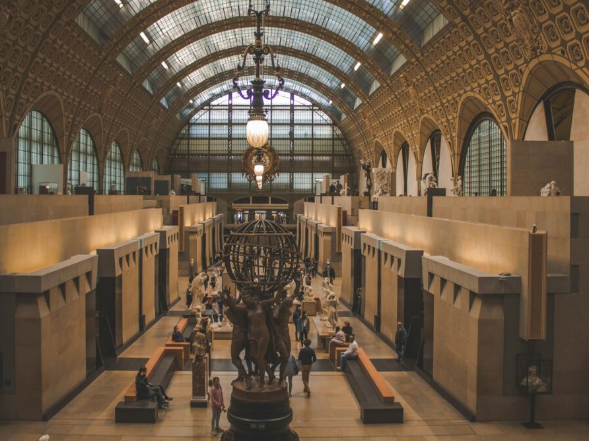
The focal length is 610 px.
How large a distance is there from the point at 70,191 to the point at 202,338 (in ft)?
75.9

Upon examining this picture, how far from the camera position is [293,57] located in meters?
56.1

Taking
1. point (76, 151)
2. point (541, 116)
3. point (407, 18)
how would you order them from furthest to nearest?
1. point (76, 151)
2. point (407, 18)
3. point (541, 116)

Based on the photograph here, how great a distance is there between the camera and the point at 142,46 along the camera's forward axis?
42.4 meters

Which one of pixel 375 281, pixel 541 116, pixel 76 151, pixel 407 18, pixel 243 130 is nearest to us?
pixel 375 281

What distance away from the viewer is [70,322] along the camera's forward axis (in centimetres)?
1400

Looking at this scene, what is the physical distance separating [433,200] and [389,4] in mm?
19154

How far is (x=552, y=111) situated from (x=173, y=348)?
63.7 ft

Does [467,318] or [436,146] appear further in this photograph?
[436,146]

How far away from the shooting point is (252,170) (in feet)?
91.1

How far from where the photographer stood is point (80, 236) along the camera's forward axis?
55.6 ft

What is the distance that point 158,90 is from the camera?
5225 centimetres

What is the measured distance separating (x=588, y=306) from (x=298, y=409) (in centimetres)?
634

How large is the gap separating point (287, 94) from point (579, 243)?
2394 inches

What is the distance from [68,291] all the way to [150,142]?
4783cm

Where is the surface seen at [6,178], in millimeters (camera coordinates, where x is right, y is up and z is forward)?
(-7801, 1147, 16791)

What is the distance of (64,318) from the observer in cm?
1356

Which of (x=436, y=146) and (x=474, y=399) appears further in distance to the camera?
(x=436, y=146)

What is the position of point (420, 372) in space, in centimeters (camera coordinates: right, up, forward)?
(334, -402, 1622)

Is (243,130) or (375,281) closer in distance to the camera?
(375,281)

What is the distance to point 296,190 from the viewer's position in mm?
70187

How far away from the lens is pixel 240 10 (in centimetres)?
4476

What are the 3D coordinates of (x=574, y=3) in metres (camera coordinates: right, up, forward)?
(9.15, 7.09, 19.86)
